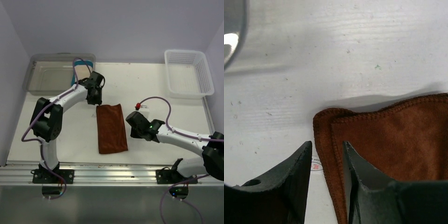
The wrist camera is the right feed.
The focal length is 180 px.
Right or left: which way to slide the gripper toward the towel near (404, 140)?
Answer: Right for the towel near (404, 140).
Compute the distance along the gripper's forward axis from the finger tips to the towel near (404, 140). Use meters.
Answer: That'd be 0.027 meters.
